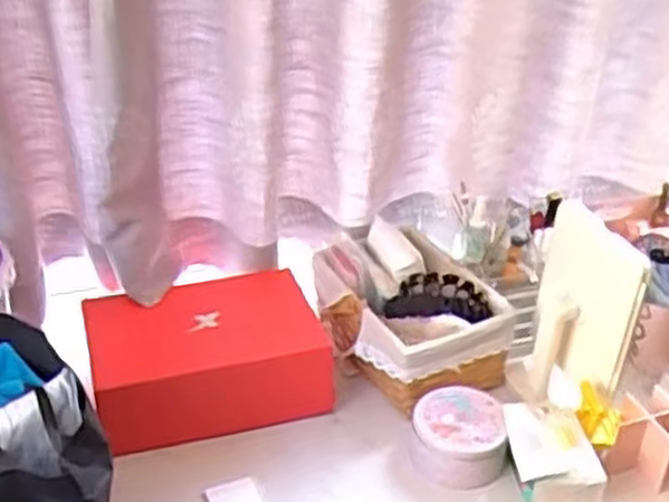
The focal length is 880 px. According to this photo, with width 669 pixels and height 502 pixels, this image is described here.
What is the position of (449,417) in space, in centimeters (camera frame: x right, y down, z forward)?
(15.7, 22.7, 118.9)

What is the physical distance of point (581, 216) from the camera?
126.9 cm

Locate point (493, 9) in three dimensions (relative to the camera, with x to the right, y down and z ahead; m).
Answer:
(0.232, -0.353, 1.285)

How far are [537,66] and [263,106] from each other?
0.434 m

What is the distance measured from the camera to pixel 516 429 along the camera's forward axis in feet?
3.830

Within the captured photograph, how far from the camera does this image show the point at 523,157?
56.78 inches

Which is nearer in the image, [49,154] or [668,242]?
[49,154]

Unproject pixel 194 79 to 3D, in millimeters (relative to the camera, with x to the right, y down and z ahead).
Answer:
(-194, -238, 1232)

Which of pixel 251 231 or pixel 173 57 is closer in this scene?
pixel 173 57

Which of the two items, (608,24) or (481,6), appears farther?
(608,24)

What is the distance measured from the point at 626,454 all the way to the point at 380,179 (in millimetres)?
607

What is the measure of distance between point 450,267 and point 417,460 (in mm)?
319

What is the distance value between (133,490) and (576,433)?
1.905ft

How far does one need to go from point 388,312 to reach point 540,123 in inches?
15.74

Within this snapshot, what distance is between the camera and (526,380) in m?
1.301

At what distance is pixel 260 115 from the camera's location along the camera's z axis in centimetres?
118.2

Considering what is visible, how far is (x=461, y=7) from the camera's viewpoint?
4.259 feet

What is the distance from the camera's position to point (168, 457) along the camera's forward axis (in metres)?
1.189

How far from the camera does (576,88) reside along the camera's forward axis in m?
1.392

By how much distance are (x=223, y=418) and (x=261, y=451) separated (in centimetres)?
6.9

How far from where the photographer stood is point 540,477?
1111 millimetres
